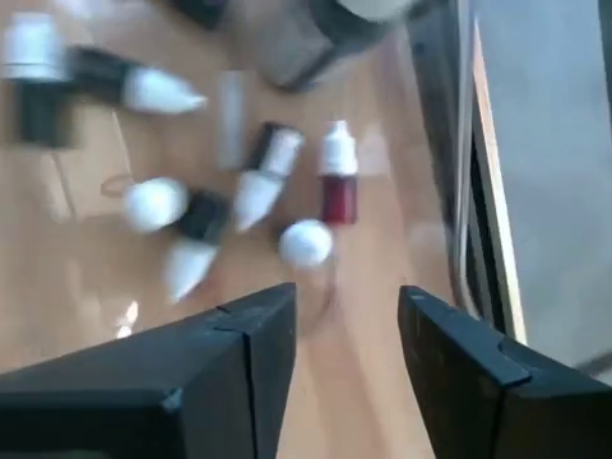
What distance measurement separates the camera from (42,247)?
169mm

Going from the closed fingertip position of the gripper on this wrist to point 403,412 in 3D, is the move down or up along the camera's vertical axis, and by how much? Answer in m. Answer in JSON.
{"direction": "down", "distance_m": 0.083}

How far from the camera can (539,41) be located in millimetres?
1240

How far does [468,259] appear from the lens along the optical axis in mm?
224

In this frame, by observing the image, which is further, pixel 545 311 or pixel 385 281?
pixel 545 311

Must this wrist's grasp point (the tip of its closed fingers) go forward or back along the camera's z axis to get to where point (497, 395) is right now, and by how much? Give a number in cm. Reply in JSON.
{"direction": "back", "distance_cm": 5.0}

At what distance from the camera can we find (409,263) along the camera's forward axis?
21.9 centimetres

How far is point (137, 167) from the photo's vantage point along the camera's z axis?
177mm

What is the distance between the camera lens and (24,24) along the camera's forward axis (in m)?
0.151

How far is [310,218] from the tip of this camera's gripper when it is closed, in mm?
95

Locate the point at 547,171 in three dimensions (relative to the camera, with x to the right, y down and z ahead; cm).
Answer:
(77.6, -18.6, 130.0)

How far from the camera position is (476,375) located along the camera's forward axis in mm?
65

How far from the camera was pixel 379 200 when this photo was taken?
21.1 cm

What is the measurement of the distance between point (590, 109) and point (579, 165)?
188 mm

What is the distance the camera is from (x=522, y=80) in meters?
1.236

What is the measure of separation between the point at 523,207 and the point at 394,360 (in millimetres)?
1247

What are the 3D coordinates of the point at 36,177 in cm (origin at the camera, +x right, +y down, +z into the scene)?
(-10.8, -2.1, 16.6)

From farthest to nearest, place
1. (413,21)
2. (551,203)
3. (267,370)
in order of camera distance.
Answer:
1. (551,203)
2. (413,21)
3. (267,370)

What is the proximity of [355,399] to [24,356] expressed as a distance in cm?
15.4

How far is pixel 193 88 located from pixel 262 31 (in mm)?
41

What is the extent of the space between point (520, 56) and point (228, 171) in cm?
133.9

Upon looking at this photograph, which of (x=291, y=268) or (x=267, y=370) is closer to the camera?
(x=267, y=370)

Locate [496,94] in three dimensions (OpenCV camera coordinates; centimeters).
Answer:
(56.8, -40.1, 121.1)

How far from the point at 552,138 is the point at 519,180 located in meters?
0.185

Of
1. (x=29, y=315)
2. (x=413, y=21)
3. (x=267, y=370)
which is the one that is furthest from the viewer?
(x=413, y=21)

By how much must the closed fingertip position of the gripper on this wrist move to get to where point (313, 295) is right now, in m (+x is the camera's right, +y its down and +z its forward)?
(-0.009, 0.014, 0.096)

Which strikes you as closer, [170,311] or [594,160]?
[170,311]
